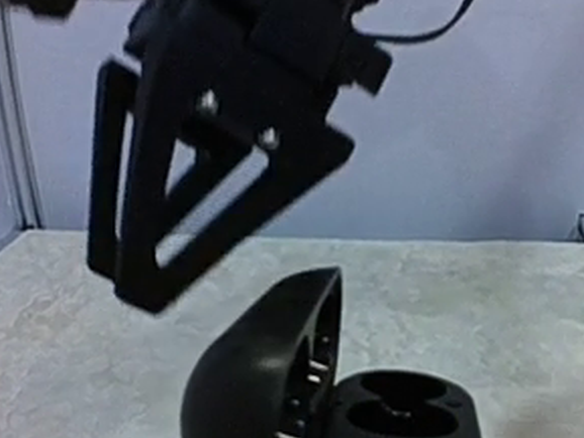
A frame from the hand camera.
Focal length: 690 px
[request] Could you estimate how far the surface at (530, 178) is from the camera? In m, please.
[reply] It's roughly 0.767 metres from the lens.
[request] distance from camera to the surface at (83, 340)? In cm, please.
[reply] The camera is 61.5 centimetres from the surface at (83, 340).
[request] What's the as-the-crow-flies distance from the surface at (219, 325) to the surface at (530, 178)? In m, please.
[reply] ~0.399 metres
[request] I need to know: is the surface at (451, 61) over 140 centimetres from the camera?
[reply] No.
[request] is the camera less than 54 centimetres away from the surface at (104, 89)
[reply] Yes.
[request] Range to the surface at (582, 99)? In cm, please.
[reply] It's roughly 71.6 centimetres from the lens.
